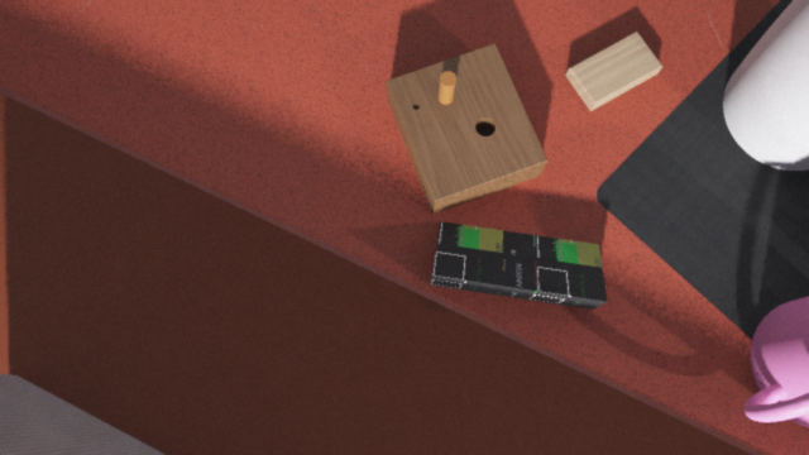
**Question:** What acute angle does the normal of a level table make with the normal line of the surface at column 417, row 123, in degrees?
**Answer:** roughly 0 degrees

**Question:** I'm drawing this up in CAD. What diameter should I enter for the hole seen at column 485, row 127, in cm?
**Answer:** roughly 1.4 cm

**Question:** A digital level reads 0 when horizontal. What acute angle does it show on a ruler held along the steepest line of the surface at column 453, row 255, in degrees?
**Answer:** roughly 39 degrees

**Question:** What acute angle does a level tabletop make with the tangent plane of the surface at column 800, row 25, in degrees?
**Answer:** roughly 89 degrees

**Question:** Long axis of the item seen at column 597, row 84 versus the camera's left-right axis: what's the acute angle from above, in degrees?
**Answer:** roughly 30 degrees

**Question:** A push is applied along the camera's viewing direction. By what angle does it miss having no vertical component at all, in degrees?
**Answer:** roughly 76 degrees

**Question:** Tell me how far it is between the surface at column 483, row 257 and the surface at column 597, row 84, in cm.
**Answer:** roughly 15.8 cm

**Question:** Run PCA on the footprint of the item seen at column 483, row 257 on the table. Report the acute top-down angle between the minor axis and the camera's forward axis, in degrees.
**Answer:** roughly 9 degrees

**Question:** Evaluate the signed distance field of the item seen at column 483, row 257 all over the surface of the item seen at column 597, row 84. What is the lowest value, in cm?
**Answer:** roughly 10.0 cm

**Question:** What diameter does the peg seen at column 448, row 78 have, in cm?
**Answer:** roughly 1.1 cm

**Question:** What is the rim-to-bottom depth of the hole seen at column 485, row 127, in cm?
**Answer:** roughly 2.1 cm

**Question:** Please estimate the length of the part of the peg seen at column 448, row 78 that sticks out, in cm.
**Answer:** roughly 2.9 cm

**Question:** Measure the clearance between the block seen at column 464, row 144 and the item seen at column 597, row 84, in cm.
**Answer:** roughly 5.0 cm

